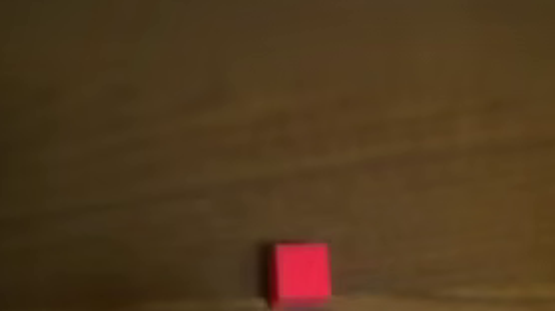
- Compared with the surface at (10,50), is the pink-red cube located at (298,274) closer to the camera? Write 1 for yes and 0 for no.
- 1
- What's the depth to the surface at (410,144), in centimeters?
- About 38.9 cm.
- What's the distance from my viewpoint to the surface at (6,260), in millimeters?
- About 322 mm.
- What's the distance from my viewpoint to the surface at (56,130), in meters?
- About 0.355 m.
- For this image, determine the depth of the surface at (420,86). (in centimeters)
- About 41.0 cm.
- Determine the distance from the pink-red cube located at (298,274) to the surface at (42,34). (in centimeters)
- About 19.7 cm.
